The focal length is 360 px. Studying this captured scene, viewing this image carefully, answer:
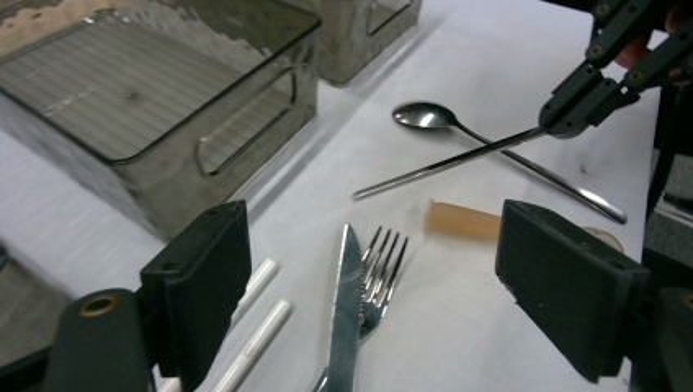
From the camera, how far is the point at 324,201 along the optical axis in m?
0.235

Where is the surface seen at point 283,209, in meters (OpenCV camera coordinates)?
(-0.041, 0.009, 0.230)

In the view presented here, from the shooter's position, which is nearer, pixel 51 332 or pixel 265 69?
pixel 51 332

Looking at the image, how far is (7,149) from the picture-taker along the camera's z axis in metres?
0.242

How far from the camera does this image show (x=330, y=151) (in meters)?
0.262

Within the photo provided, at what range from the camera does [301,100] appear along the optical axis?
24.8 centimetres

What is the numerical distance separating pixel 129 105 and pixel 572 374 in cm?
34.0

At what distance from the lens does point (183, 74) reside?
29.8 cm

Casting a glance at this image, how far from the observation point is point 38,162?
0.778ft

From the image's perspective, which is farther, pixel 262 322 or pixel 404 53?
pixel 404 53

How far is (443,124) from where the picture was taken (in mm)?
278

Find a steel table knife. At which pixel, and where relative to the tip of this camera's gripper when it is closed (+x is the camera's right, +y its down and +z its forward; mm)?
[347, 311], offset (-9, 53, 73)

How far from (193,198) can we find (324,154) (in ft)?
0.322

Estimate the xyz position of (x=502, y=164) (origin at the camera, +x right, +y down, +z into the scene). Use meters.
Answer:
(0.117, -0.024, 0.266)

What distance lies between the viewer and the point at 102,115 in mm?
264

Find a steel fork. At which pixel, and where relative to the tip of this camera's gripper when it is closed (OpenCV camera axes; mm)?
(381, 270), offset (11, 36, 95)

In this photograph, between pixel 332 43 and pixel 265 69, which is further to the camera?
pixel 332 43

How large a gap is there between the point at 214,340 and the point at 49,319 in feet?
0.384

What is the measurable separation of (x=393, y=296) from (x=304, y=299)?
0.050 m
